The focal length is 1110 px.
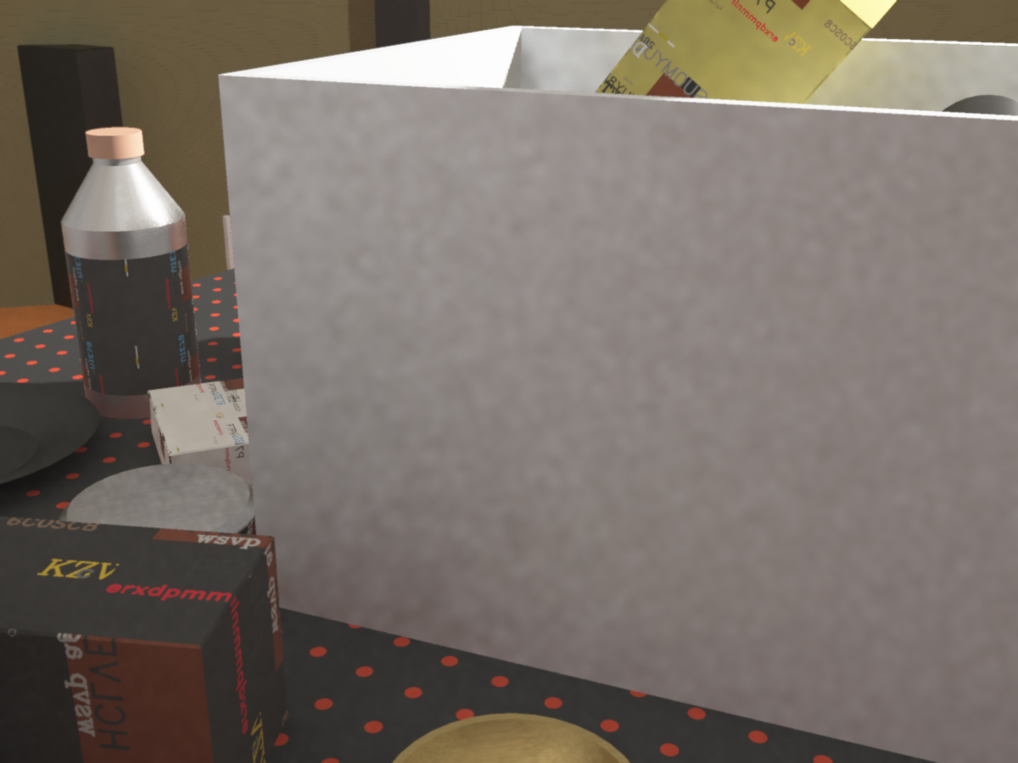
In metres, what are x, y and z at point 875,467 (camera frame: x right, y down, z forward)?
(0.119, 0.028, 0.358)

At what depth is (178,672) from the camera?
0.32m

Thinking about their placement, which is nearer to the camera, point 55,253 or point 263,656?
point 263,656

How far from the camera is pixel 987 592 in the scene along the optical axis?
0.36 m

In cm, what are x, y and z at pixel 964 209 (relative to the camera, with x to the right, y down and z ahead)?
(13.3, -5.0, 32.3)

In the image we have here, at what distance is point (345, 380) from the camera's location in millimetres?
421

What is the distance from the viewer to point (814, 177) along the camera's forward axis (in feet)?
1.10

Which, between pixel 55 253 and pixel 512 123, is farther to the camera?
pixel 55 253

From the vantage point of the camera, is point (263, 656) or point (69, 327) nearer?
point (263, 656)

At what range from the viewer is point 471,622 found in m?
0.44

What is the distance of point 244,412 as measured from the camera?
23.61 inches

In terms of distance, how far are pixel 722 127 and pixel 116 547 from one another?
0.783 ft

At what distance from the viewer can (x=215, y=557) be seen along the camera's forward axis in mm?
363

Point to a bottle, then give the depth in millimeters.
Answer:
[129, 280], 629 millimeters

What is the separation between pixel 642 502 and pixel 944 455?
0.10m

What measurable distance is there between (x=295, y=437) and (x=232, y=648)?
0.11 m

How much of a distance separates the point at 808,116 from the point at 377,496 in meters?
0.21

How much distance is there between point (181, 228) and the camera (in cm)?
64.7
